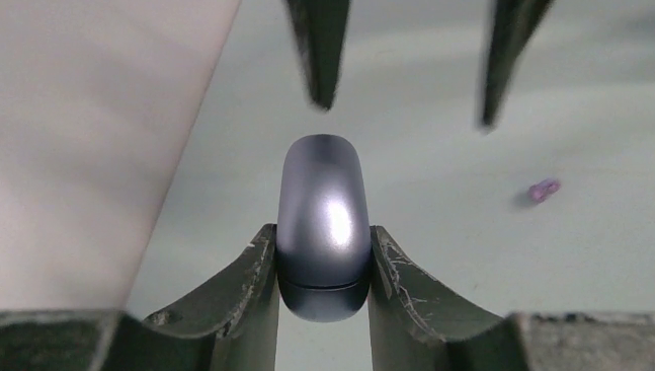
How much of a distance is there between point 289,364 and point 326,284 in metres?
0.39

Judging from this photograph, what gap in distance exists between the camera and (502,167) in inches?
17.70

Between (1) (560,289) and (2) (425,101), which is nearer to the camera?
(1) (560,289)

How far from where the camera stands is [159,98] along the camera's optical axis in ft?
2.18

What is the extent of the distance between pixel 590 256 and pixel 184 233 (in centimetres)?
49.3

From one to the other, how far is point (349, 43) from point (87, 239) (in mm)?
447

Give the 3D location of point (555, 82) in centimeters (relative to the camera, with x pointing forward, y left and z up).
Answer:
(46.4, -24.6, 11.1)

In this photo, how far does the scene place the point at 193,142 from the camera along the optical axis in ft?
2.27

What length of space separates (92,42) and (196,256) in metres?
0.32

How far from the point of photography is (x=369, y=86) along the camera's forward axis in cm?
57.7

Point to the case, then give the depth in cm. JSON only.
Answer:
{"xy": [324, 226], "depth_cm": 11.9}

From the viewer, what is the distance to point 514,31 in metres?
0.12

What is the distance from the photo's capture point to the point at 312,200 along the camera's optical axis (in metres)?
0.12

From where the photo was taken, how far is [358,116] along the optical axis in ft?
1.85

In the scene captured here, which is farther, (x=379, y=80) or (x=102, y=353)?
(x=379, y=80)

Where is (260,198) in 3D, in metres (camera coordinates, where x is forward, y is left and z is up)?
(0.579, 0.088, -0.017)

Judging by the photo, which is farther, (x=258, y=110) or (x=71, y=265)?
(x=258, y=110)

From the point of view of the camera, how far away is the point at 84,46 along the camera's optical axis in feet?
1.85
